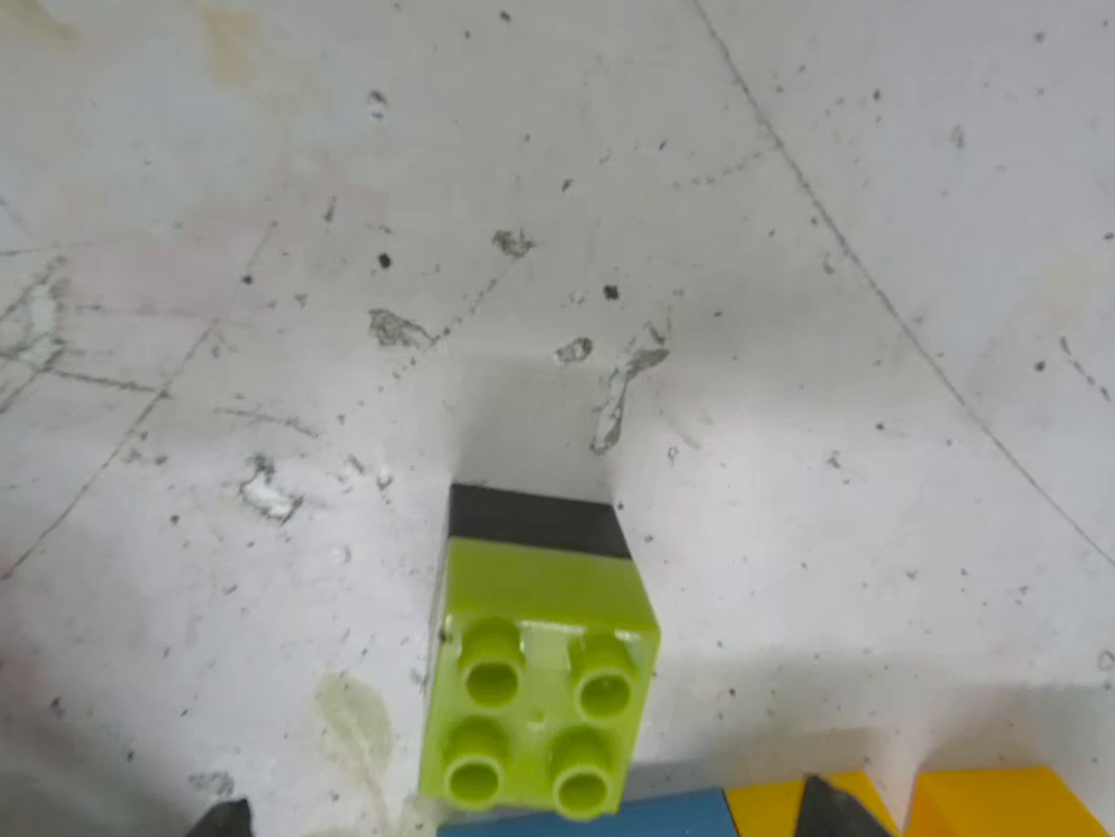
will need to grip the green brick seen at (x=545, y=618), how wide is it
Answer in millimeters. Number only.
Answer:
31
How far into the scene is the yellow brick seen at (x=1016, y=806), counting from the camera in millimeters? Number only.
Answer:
163
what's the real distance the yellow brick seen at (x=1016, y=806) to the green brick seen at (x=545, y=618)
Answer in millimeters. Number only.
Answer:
129
